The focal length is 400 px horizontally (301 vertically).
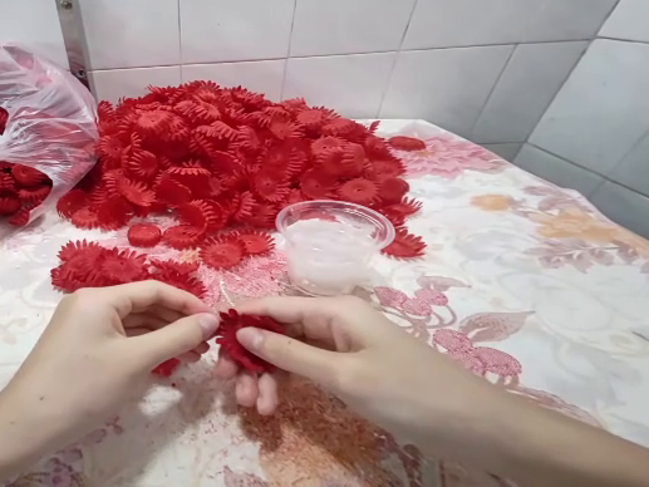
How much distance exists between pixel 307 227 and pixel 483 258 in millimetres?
155

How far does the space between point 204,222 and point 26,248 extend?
0.164 m

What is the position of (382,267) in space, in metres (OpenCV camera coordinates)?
(0.040, 0.023, 0.366)

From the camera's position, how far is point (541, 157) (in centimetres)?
79.7

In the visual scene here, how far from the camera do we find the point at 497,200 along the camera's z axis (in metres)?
0.487

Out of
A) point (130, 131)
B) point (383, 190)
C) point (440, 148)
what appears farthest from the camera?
point (440, 148)

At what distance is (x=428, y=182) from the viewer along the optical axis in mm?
501

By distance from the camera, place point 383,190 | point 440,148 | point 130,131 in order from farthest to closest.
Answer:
point 440,148 > point 383,190 > point 130,131

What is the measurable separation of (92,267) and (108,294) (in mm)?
108

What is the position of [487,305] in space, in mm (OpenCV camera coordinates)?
(98, 50, 358)

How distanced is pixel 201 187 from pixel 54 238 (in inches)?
6.08

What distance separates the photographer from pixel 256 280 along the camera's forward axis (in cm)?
32.8

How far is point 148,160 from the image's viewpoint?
34.1 centimetres

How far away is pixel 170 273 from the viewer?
0.969 ft

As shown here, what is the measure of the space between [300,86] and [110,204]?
0.401 m

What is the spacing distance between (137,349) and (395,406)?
3.99 inches

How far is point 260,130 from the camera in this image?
41.6cm

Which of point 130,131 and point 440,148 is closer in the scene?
point 130,131

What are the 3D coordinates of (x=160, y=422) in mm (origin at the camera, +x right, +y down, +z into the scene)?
(-85, 129, 225)

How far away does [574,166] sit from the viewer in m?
0.763

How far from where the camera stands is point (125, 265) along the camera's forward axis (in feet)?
0.898

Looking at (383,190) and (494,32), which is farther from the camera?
(494,32)
